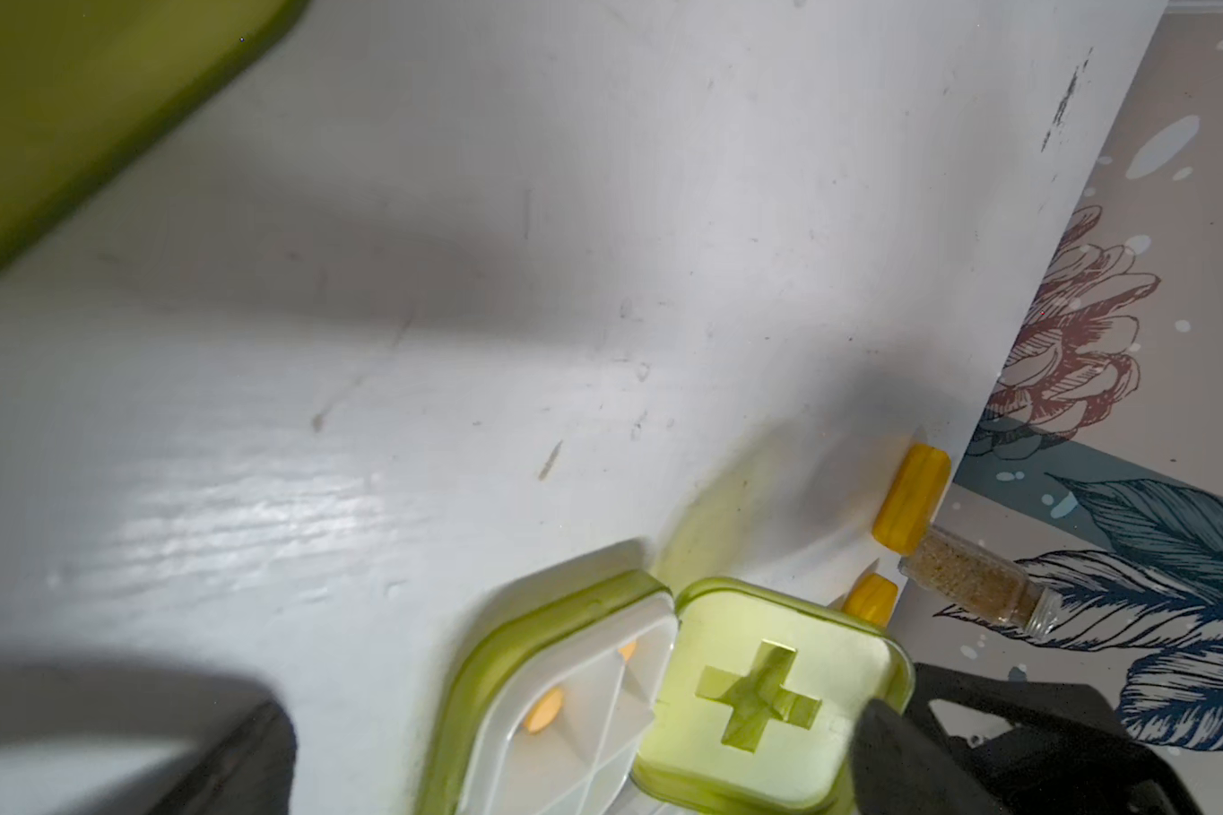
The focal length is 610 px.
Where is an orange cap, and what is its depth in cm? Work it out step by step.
Pixel: (922, 512)
Opposite edges: (889, 548), (936, 449)
Apparent span = √((936 − 889)² + (548 − 449)²) = 110 px
Actual span ≈ 6.9 cm
Distance from the camera = focal length × actual span ÷ apparent span = 610 × 6.9 ÷ 110 = 38.3 cm
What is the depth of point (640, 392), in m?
0.138
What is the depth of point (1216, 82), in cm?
57.1
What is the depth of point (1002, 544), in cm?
65.7
